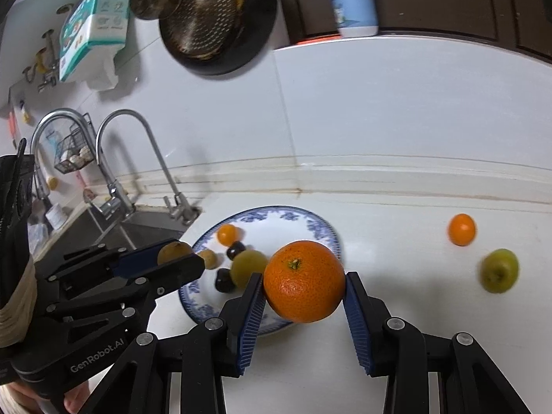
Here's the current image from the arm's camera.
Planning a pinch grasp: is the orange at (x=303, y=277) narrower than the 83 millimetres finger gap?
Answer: Yes.
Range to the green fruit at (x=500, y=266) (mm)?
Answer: 182 millimetres.
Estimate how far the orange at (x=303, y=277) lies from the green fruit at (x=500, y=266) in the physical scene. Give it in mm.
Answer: 221 millimetres.
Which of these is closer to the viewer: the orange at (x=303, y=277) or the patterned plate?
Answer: The orange.
